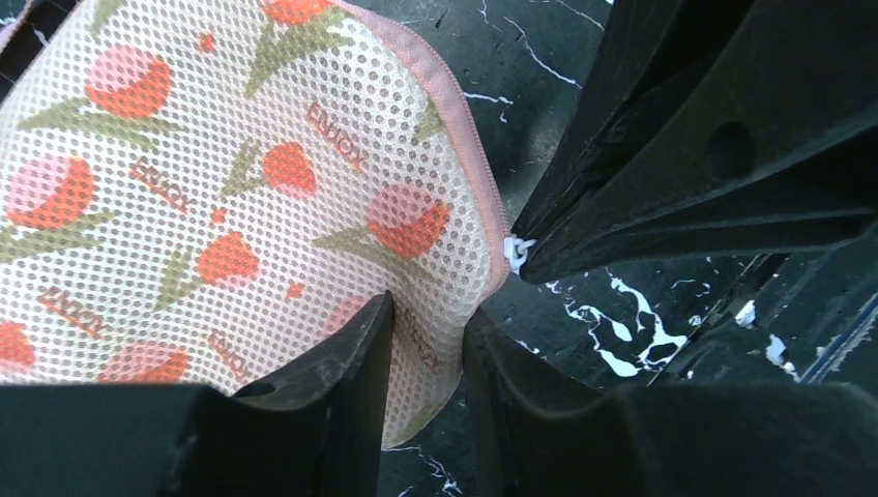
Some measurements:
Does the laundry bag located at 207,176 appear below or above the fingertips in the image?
above
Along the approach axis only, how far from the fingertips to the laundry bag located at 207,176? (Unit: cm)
roughly 3 centimeters
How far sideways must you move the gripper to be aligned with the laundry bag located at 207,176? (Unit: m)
left 0.07 meters
